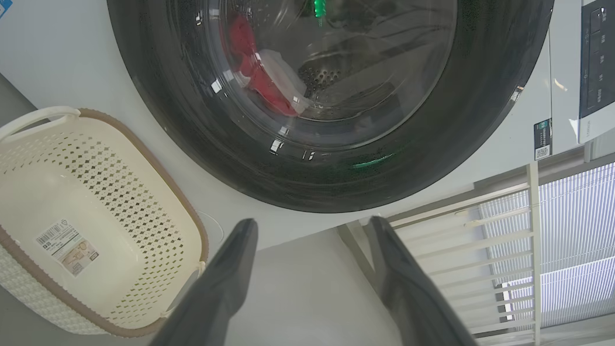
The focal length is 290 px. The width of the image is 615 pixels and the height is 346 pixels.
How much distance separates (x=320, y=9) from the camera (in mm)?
387

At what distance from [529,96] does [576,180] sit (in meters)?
1.58

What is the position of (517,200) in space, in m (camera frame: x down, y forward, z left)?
(0.156, 1.532, -1.169)

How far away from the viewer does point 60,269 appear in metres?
0.40

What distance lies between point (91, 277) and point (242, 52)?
41.5 centimetres

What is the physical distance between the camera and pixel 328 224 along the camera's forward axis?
522mm

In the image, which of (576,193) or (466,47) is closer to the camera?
(466,47)

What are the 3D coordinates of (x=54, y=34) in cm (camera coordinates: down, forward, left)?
(-18.4, 36.5, 33.6)

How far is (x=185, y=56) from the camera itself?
1.157ft

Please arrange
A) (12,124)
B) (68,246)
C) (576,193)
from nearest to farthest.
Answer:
(12,124) → (68,246) → (576,193)

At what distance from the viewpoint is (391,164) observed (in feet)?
1.32

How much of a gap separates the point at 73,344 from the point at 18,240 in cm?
16.2

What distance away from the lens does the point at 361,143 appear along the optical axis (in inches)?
16.39

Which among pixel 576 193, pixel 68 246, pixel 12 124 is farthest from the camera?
pixel 576 193

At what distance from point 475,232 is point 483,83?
1621 millimetres

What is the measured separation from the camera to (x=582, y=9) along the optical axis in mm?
294

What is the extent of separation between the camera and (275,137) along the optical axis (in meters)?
0.43

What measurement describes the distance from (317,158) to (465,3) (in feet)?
0.85

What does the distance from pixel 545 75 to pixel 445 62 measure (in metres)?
0.13

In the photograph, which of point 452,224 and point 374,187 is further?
point 452,224

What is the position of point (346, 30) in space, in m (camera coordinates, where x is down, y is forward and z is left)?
(-0.199, 0.397, -0.055)

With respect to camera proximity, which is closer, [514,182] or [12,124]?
[12,124]

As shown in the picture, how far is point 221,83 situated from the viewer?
15.65 inches
